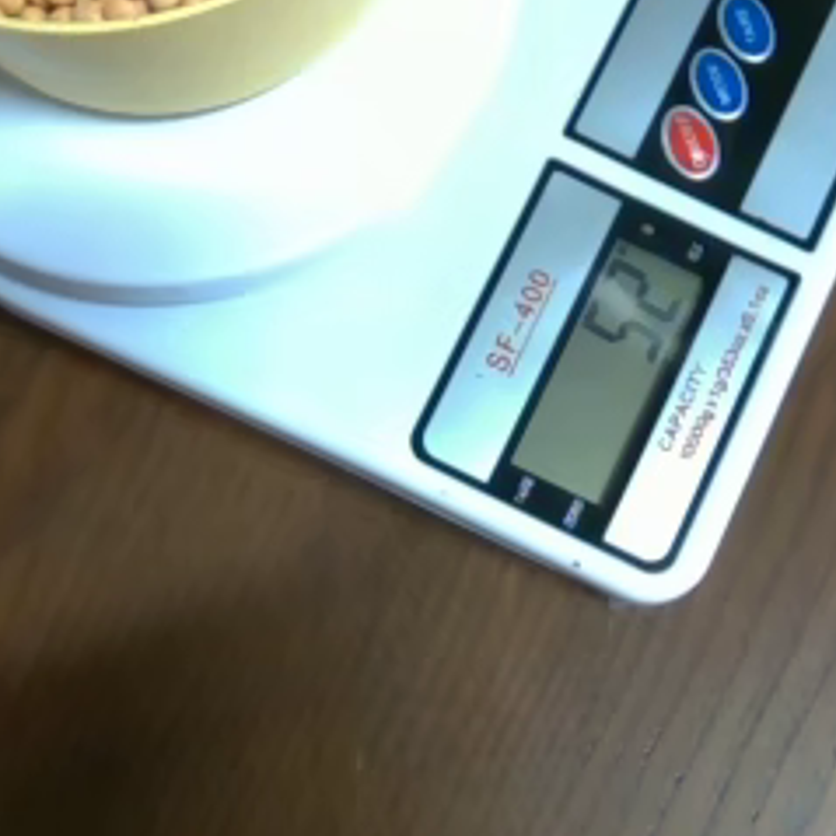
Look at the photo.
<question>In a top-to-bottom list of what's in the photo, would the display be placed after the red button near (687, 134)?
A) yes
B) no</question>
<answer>A)</answer>
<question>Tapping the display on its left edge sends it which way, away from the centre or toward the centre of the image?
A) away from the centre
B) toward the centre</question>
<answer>A)</answer>
